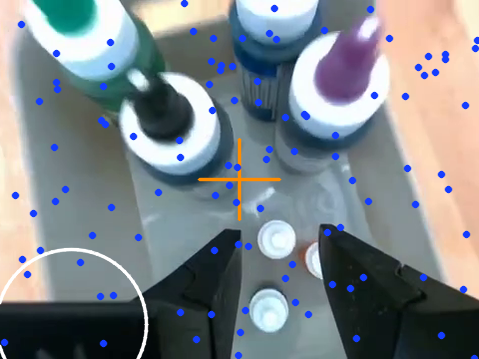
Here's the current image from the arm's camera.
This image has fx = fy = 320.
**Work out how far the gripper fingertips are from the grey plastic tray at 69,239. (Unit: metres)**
around 0.079 meters

